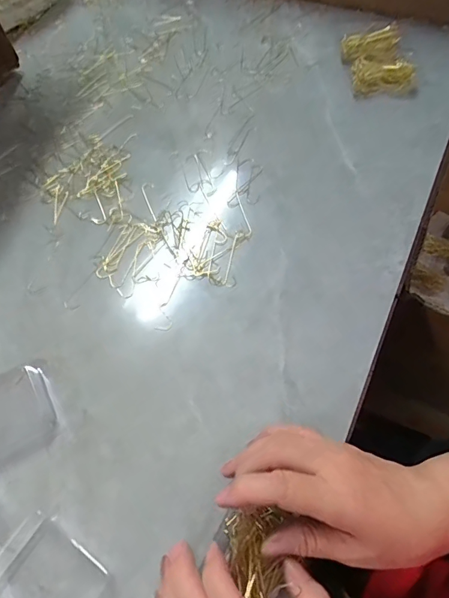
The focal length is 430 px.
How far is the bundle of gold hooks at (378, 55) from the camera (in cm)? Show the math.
Edge pixels: (386, 26), (405, 95)
Real span ≈ 8.9 cm
Span in pixels = √((405 - 386)² + (95 - 26)²) = 72 px
Distance = focal length · real span / span in pixels = 430 · 8.9 / 72 = 53.2 cm
